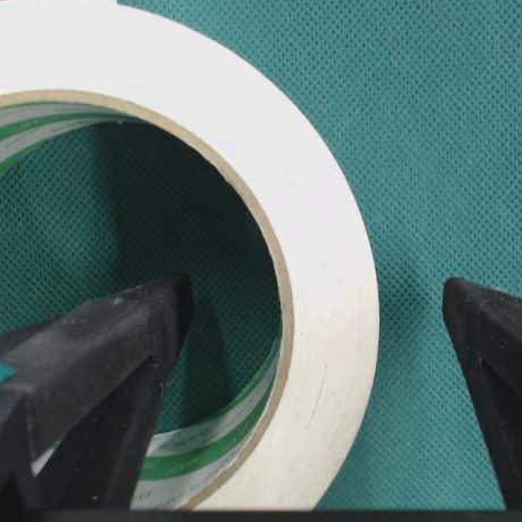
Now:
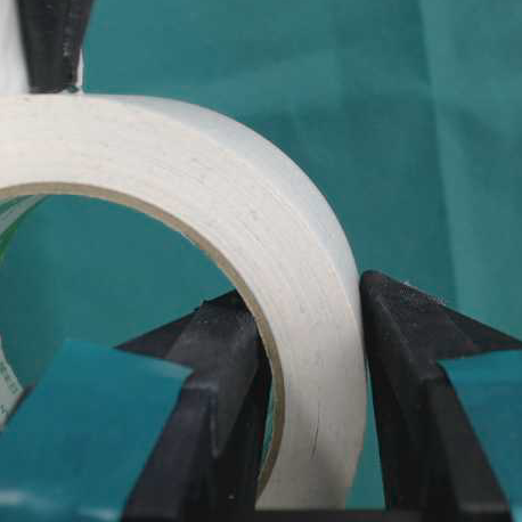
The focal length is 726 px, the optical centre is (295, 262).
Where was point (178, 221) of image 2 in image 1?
moved
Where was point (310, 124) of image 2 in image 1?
out of view
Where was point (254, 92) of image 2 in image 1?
out of view
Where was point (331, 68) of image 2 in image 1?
out of view
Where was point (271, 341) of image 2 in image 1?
moved
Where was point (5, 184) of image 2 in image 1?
moved
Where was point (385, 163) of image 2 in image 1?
out of view
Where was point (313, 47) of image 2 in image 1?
out of view
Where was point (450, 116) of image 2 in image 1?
out of view
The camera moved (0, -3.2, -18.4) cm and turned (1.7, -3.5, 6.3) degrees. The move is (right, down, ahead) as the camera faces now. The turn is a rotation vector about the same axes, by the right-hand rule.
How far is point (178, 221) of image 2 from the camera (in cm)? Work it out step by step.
Same point in image 1: it moved, so can't triangulate
Estimated depth ≈ 12.2 cm
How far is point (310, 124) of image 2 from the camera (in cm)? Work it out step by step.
Same point in image 1: out of view, so can't triangulate
Estimated depth ≈ 37.0 cm
